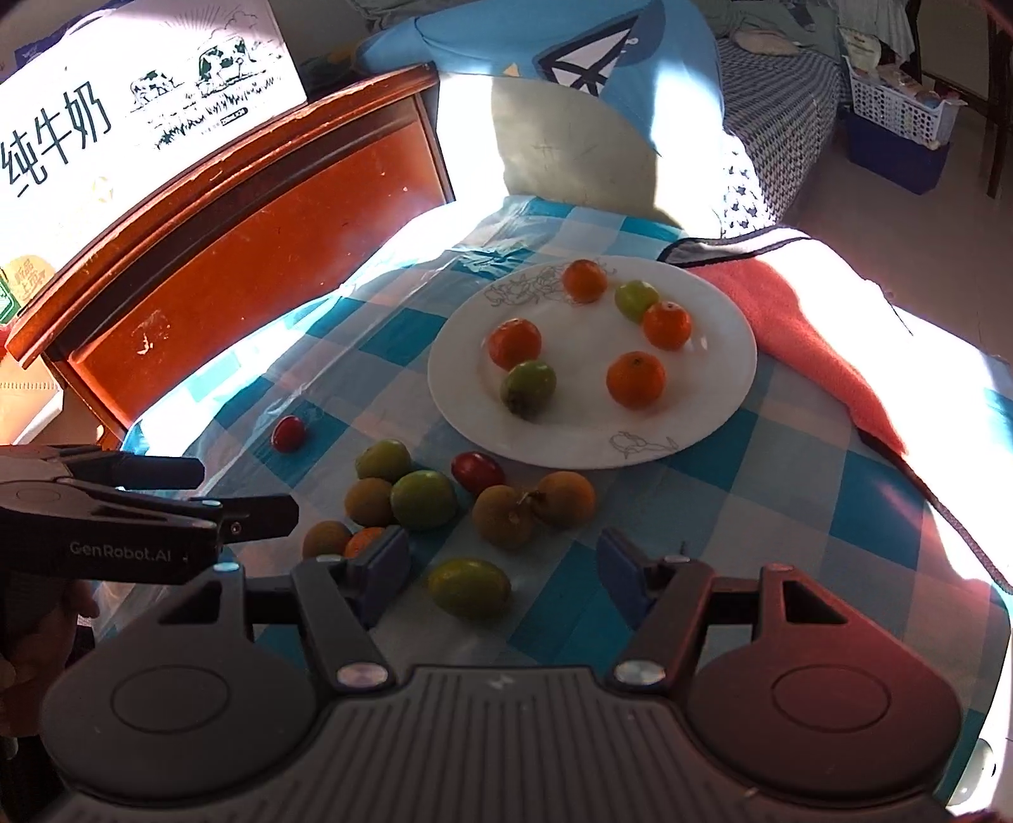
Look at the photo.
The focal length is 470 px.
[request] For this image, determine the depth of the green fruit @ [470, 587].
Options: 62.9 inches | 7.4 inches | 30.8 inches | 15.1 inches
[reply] 7.4 inches
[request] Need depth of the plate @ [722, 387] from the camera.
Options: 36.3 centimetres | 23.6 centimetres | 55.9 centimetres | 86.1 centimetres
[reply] 23.6 centimetres
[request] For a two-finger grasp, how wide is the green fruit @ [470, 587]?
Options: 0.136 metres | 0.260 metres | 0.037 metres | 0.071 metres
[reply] 0.037 metres
